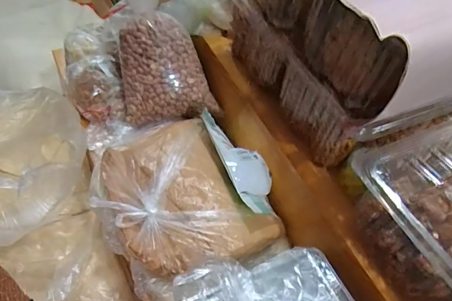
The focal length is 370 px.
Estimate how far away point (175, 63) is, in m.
0.707
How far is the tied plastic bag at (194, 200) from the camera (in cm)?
66.2
